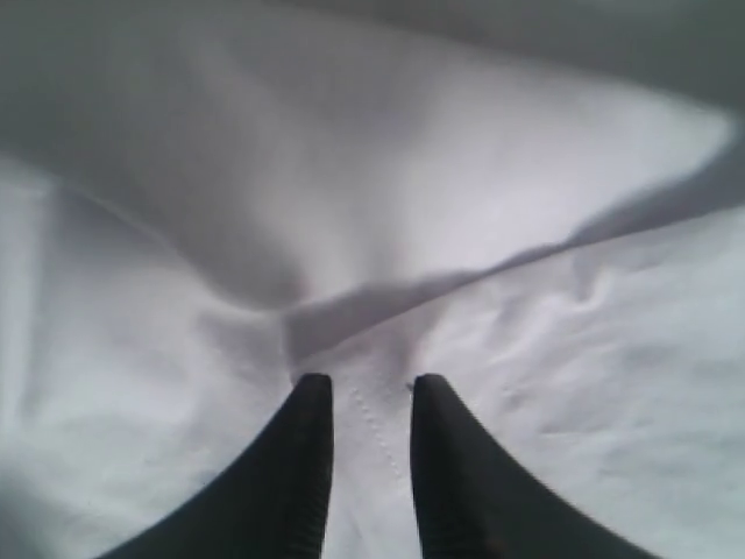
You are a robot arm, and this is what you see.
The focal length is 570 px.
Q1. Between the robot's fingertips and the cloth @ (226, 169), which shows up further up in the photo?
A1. the cloth @ (226, 169)

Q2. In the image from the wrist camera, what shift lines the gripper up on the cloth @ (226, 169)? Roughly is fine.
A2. left 0.03m; up 0.05m

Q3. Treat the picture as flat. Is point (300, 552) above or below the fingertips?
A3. below

